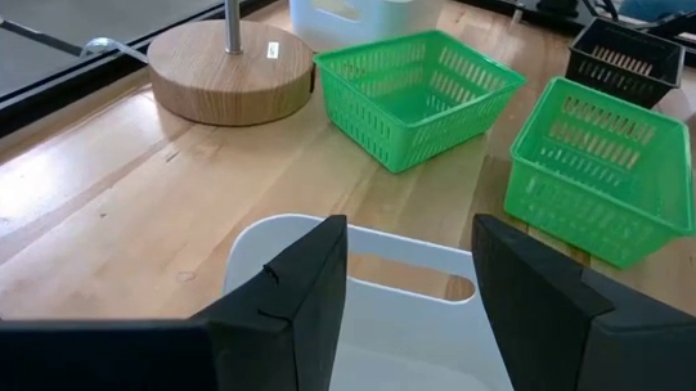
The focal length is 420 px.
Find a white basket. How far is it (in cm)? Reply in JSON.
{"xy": [341, 17], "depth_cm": 41.3}
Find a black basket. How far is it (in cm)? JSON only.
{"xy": [613, 45], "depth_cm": 54.3}
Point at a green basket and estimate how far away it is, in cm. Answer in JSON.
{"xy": [598, 144], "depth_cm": 37.7}
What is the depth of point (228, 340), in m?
0.038
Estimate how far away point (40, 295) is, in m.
0.214
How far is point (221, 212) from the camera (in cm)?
27.4
